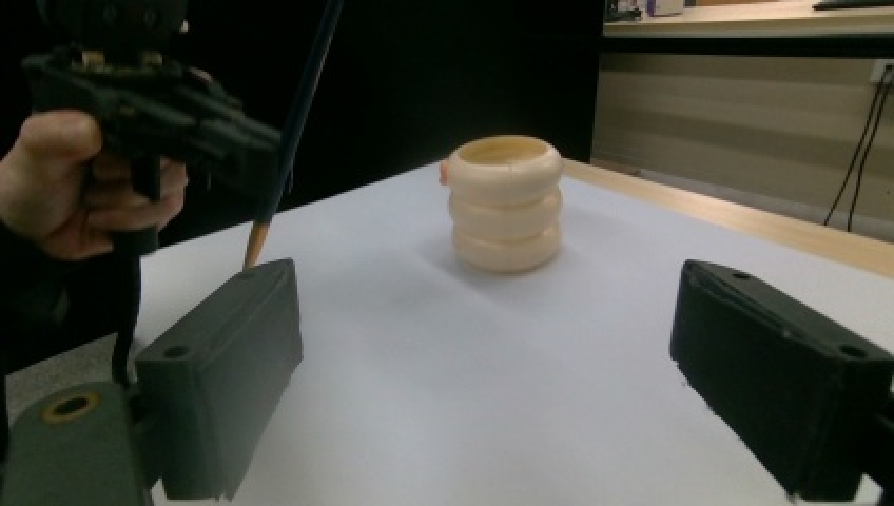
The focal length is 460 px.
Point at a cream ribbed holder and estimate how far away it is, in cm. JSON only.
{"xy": [500, 171], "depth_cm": 35.9}
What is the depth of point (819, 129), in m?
1.201
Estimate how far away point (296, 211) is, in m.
0.592
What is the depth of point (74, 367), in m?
1.491
